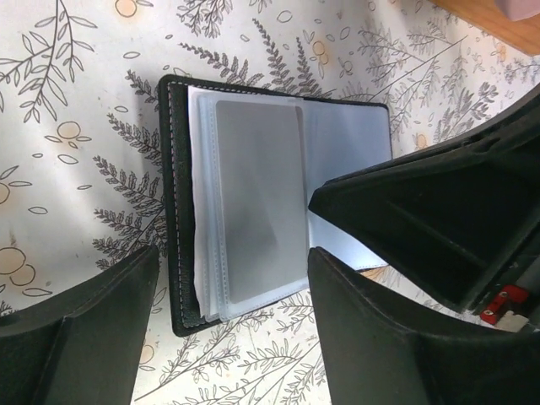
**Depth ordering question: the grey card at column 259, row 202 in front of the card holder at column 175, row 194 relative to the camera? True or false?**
false

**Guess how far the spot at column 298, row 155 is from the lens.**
approx. 18.0 cm

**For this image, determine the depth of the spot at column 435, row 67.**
approx. 27.5 cm

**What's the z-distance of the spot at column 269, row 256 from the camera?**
approx. 16.6 cm

